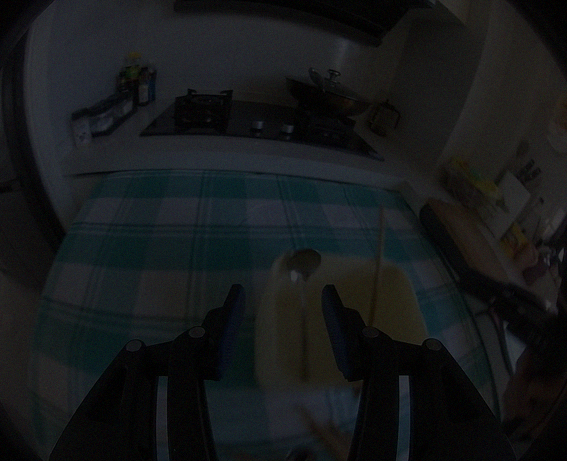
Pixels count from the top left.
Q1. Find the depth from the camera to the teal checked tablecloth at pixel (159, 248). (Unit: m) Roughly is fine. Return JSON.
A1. {"answer_m": 0.32}

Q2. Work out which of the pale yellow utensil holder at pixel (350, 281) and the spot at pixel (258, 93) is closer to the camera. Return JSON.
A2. {"answer": "pale yellow utensil holder at pixel (350, 281)"}

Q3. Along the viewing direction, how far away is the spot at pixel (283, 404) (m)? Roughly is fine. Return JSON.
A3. {"answer_m": 0.21}

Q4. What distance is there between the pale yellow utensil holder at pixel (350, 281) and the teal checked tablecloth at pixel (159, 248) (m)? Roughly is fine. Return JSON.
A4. {"answer_m": 0.29}

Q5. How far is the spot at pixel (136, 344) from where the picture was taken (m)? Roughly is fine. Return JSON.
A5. {"answer_m": 0.06}

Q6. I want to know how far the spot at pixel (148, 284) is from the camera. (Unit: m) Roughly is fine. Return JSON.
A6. {"answer_m": 0.27}

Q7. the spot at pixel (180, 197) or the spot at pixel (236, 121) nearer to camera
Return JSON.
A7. {"answer": "spot at pixel (180, 197)"}

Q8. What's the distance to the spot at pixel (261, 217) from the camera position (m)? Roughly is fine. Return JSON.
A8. {"answer_m": 0.42}

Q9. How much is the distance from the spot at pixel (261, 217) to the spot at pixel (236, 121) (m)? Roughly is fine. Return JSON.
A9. {"answer_m": 0.39}

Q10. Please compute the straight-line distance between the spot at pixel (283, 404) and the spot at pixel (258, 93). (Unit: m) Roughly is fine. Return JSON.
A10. {"answer_m": 1.07}

